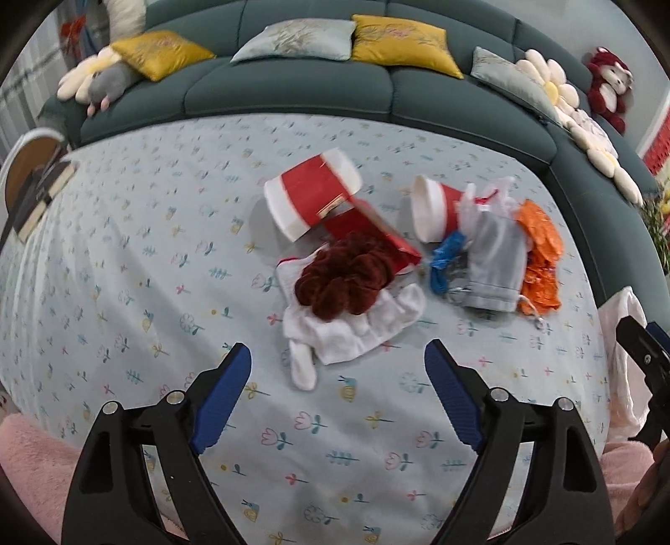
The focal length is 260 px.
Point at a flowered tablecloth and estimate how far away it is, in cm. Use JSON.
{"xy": [126, 260], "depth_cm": 22.3}
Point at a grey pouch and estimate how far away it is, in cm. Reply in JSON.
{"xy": [496, 268], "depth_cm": 21.6}
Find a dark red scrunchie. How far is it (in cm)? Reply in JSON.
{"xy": [348, 281], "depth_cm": 19.1}
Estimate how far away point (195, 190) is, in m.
0.279
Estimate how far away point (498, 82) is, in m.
0.636
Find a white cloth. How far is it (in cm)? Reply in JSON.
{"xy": [352, 331], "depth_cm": 19.3}
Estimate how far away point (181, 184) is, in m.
0.285
